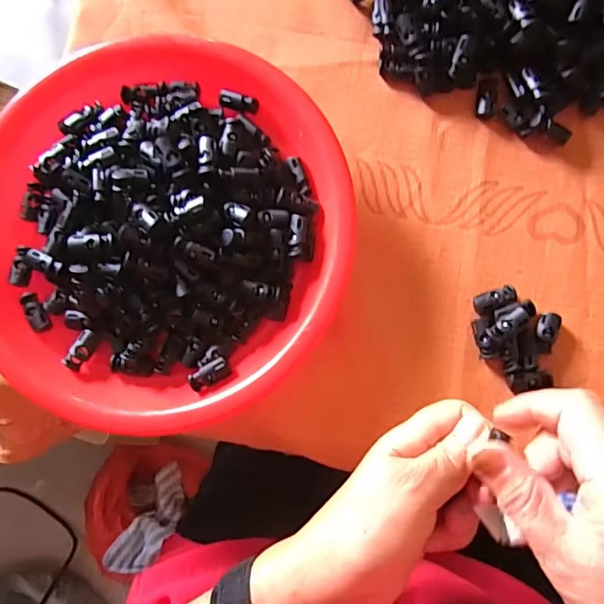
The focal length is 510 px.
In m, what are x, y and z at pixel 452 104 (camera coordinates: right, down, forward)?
(0.108, -0.141, 0.367)

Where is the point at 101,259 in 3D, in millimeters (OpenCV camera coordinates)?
(-124, -26, 320)

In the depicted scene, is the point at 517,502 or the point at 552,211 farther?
the point at 552,211

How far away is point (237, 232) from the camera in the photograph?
319 mm

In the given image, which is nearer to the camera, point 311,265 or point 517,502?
point 517,502

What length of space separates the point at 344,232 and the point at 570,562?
209mm

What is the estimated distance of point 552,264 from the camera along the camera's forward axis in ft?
1.13

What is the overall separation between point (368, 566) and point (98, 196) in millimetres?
270

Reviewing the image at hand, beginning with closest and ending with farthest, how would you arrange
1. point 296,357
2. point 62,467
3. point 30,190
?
1. point 296,357
2. point 30,190
3. point 62,467

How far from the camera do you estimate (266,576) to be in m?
0.26

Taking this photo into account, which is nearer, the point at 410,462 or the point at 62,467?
the point at 410,462

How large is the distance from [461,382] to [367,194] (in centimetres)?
14.5

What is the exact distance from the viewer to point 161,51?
1.149 ft

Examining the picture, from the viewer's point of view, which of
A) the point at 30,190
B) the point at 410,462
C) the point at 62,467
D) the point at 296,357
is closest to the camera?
the point at 410,462

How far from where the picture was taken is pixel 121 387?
1.109 feet

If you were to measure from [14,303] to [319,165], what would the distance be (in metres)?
0.22

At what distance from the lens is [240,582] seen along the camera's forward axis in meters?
0.26

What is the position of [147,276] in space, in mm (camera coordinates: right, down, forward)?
(-97, -16, 325)

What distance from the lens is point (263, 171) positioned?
1.116ft

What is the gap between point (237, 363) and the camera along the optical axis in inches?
13.12

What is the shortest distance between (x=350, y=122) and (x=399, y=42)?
2.46 inches

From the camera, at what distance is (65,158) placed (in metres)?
0.35

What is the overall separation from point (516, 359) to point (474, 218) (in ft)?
0.33
